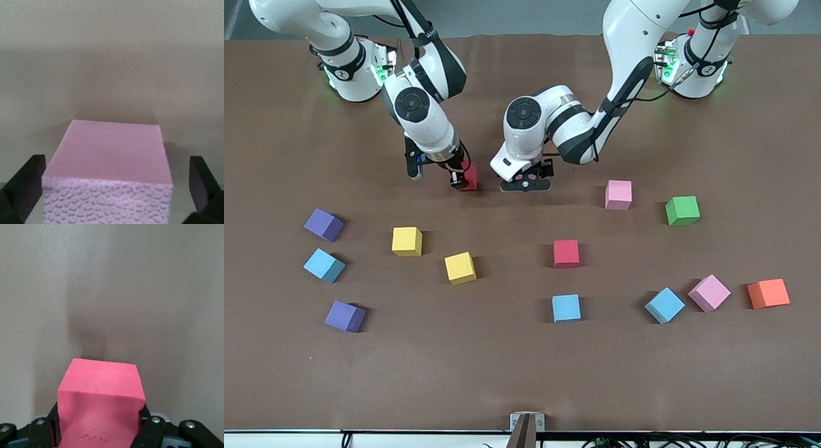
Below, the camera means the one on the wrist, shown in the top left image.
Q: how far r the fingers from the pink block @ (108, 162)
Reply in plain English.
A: The gap from the gripper tips to the pink block @ (108, 162) is around 4.8 centimetres.
